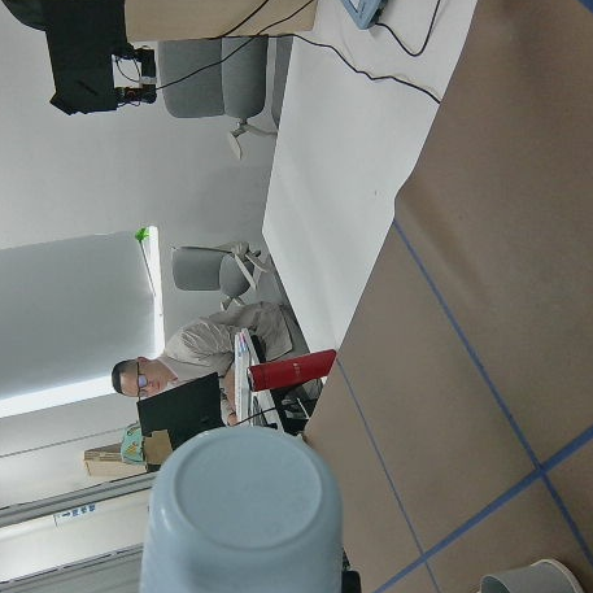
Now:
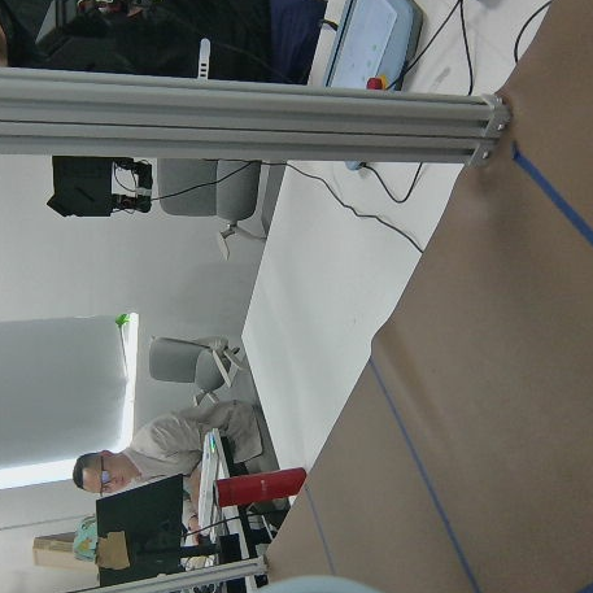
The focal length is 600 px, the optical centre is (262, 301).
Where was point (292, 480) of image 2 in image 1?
[323, 362]
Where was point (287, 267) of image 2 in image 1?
[302, 150]
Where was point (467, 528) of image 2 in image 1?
[501, 368]
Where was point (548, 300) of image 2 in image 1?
[580, 115]
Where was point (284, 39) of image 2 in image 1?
out of view
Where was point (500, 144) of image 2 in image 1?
out of view
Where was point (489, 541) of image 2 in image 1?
[524, 376]
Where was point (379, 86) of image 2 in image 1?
out of view
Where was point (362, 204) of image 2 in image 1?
[376, 66]
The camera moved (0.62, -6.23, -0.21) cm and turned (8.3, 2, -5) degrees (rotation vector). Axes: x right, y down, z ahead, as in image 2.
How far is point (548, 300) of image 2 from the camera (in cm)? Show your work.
Same point in image 1: (580, 115)
Lens distortion: small
Without the rotation = (580, 115) rotated by (-8.3, -2, 5) degrees = (555, 235)
Disparity in y = 235 - 300 = -65 px
Pixels from centre = 235 - 301 = -66 px
Depth = (focal length * move down - pixels from centre * move ahead) / disparity = (600 * (-6.23) - (-66) * (-0.21)) / (-65) = (-3738 - 13.86) / (-65) = -3751.86 / (-65) = 57.7 cm
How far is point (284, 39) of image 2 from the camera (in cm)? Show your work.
Same point in image 1: out of view, so can't triangulate
Depth ≈ 150.9 cm
